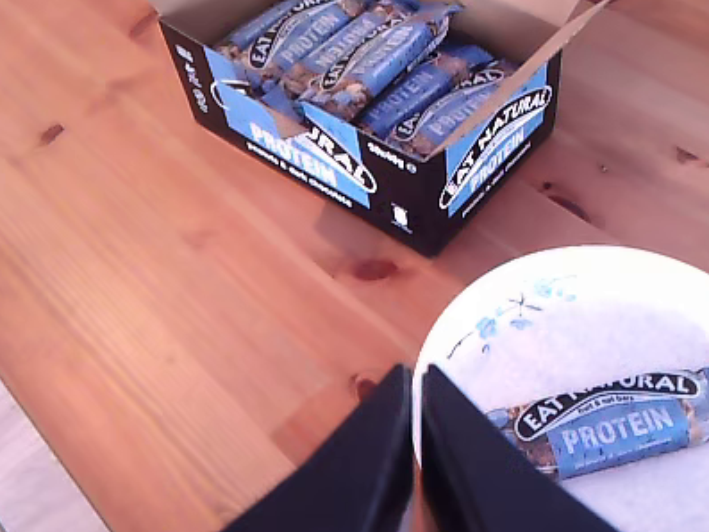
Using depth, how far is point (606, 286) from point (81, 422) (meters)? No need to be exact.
0.30 meters
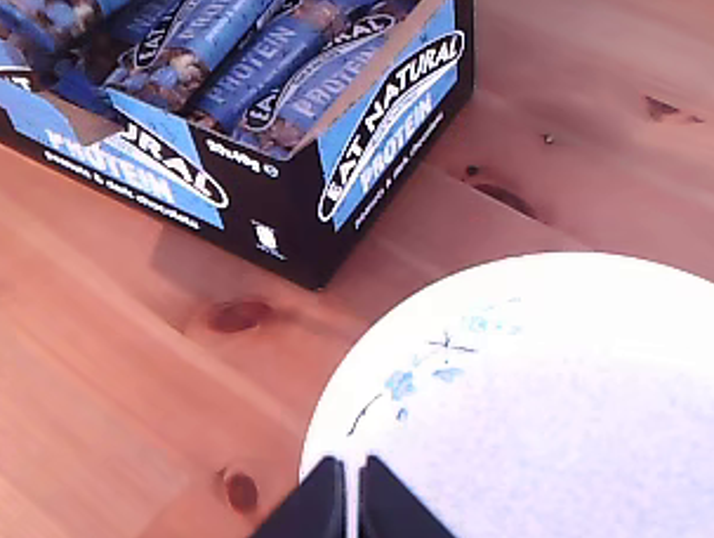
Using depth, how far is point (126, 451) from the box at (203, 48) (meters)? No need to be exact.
0.17 meters
